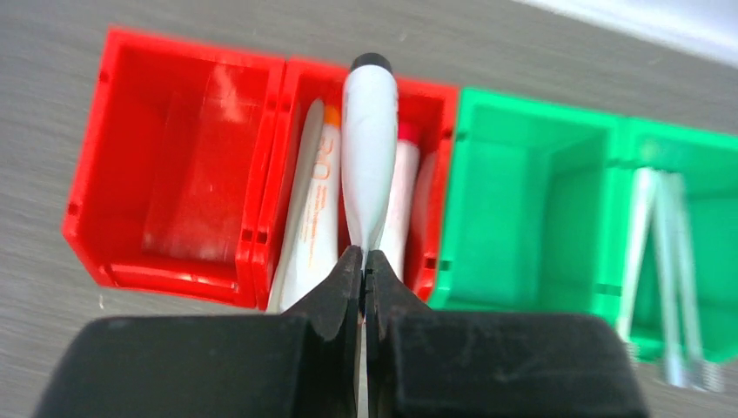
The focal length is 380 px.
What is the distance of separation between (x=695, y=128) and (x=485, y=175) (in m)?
0.214

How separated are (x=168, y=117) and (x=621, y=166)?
1.177ft

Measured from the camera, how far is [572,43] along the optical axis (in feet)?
1.163

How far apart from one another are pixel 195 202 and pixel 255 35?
0.519 ft

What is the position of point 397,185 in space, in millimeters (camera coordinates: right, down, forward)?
(22, -20, 292)

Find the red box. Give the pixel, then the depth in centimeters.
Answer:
[173, 270], 27.6 centimeters

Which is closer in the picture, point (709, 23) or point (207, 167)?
point (207, 167)

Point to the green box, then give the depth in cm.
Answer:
[522,286], 33.0 cm

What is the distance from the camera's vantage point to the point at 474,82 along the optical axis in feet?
1.133

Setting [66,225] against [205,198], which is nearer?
[66,225]

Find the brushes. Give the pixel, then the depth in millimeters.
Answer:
(667, 252), 310 millimeters

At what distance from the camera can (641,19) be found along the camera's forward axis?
13.94 inches

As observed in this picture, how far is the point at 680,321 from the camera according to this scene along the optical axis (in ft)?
0.966

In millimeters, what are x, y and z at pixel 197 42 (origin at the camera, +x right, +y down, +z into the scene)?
(-152, -151, 332)

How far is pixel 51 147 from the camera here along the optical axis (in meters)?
0.317

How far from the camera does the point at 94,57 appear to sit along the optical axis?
325 mm

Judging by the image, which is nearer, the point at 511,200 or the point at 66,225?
the point at 66,225

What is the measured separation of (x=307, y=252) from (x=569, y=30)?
322 mm

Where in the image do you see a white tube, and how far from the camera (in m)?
(369, 131), 0.181 m

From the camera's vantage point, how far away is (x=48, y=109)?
12.56 inches

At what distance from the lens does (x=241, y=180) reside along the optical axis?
32.2 centimetres
